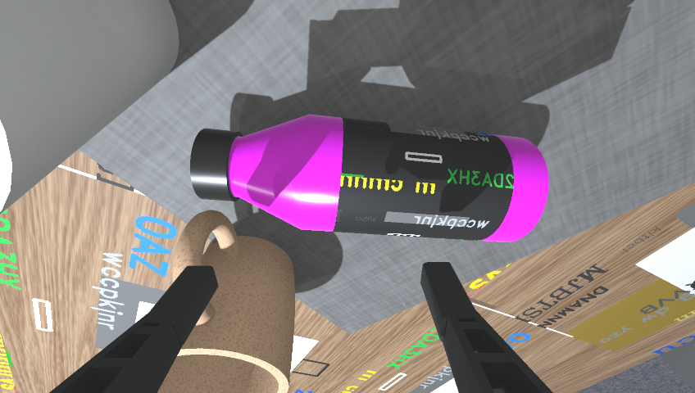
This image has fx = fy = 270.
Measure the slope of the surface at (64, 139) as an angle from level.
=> Approx. 83°
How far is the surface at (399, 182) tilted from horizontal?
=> Approx. 28°
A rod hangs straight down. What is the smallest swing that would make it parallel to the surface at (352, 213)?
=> Approx. 87°
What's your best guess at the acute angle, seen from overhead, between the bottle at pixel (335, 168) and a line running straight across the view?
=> Approx. 7°
